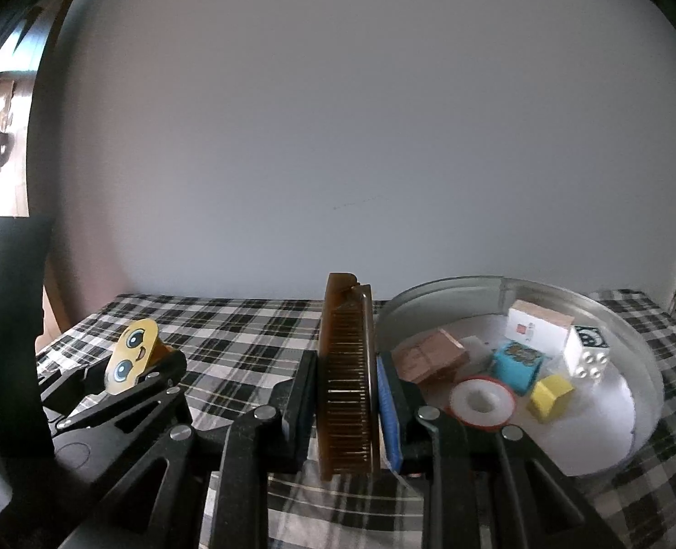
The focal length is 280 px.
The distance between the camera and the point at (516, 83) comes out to 26.4 cm.
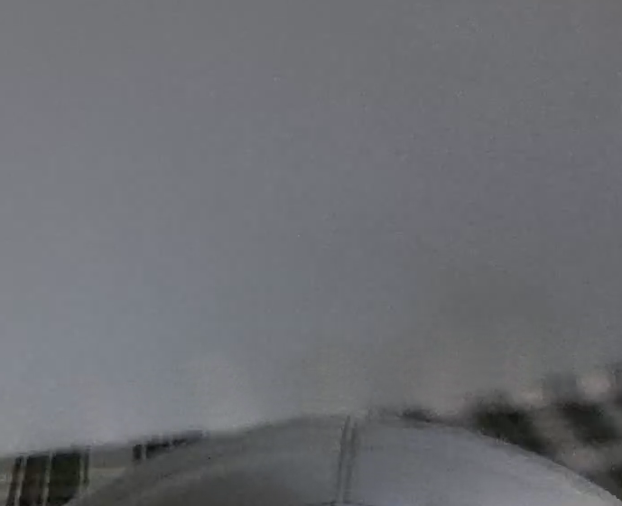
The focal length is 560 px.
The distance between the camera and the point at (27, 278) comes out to 24.0 cm.
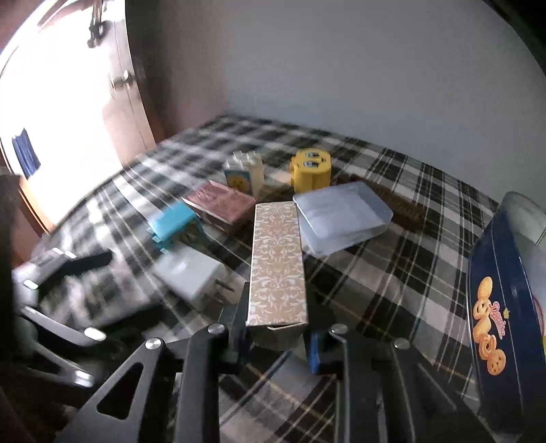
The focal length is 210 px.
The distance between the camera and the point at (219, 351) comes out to 6.9 cm.
